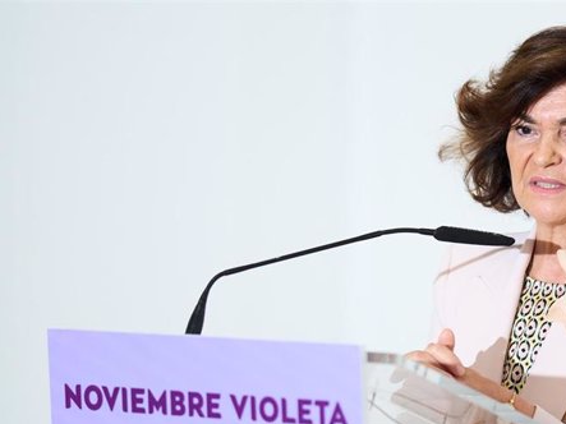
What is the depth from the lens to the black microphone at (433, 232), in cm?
406.8
